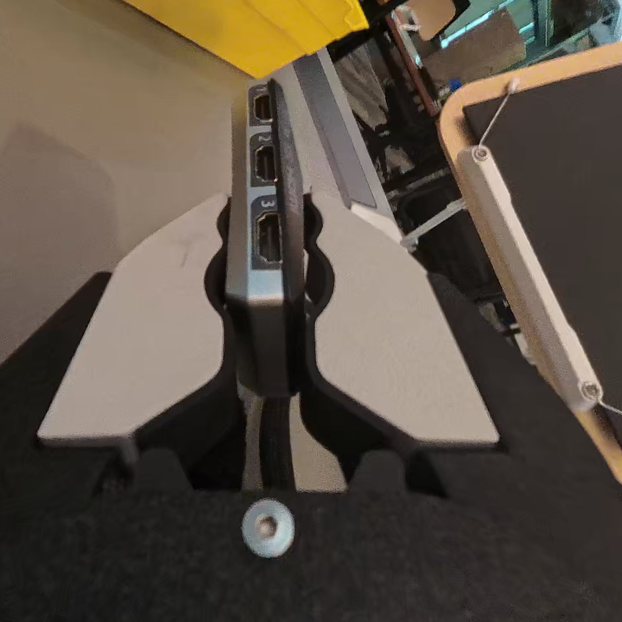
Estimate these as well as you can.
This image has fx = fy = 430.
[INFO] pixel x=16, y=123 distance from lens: 14cm
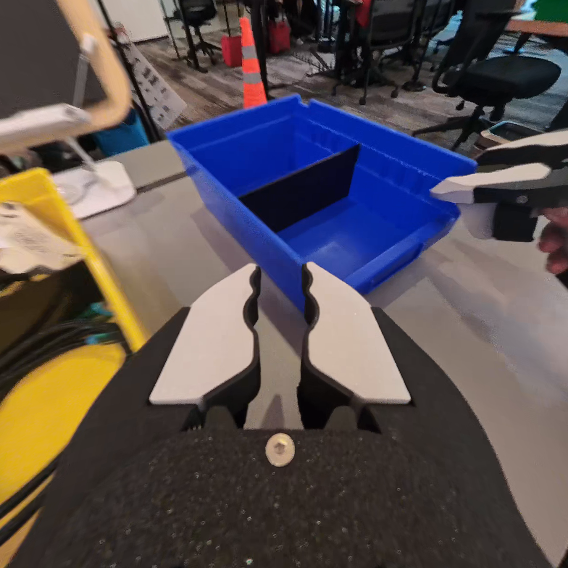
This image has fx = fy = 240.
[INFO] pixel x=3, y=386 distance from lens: 21cm
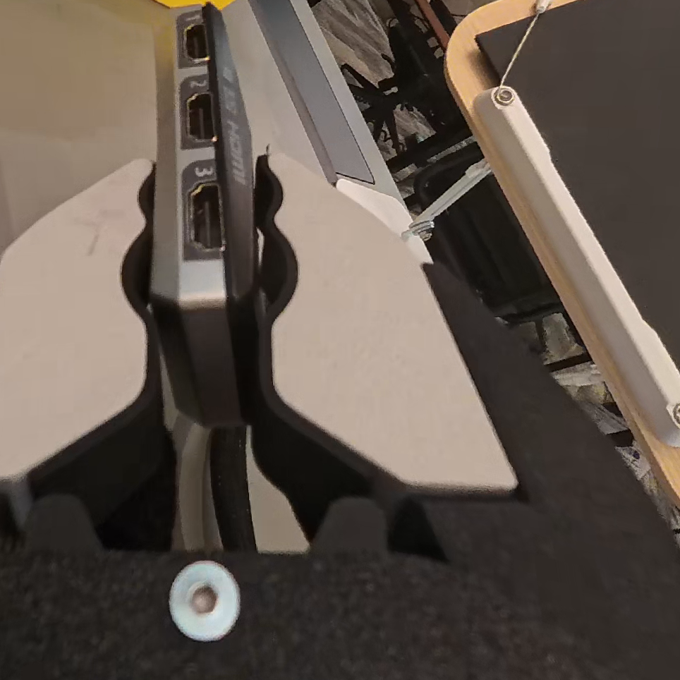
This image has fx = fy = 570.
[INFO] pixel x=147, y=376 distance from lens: 7cm
